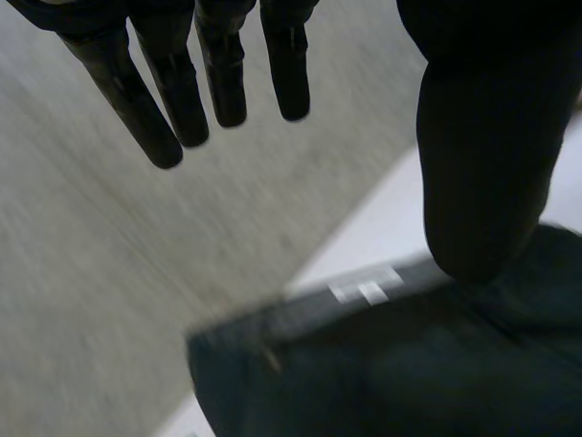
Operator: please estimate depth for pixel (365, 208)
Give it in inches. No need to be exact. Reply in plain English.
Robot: Pixel (365, 208) appears at a camera distance of 33 in.
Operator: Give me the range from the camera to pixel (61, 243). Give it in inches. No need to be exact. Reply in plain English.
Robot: Looking through the camera, pixel (61, 243) is about 24 in away.
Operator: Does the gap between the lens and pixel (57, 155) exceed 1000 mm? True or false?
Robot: false
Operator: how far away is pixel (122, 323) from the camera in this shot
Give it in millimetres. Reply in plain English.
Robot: Looking through the camera, pixel (122, 323) is about 624 mm away.
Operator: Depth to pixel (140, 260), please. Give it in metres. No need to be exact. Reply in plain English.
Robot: The depth of pixel (140, 260) is 0.65 m.
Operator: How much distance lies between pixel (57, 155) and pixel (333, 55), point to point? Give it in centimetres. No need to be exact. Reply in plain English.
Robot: The distance from pixel (57, 155) to pixel (333, 55) is 62 cm.
